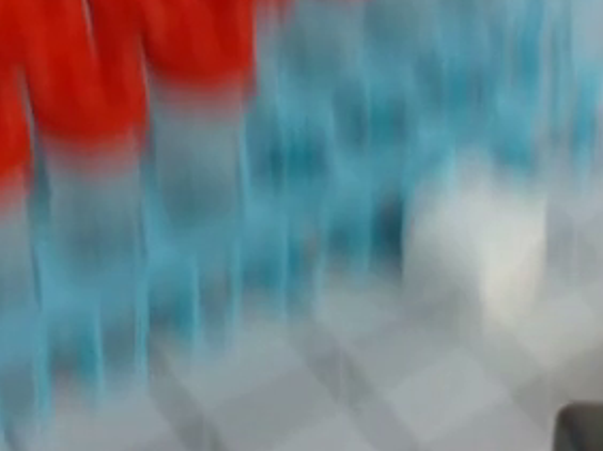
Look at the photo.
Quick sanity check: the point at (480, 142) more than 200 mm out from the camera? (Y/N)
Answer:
Y
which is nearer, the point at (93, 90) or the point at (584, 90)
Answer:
the point at (93, 90)
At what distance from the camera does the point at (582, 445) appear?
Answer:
roughly 107 mm
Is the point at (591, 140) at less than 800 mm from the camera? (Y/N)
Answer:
Y
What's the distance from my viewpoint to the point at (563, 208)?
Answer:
roughly 486 mm
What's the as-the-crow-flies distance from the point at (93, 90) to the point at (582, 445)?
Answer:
roughly 243 mm
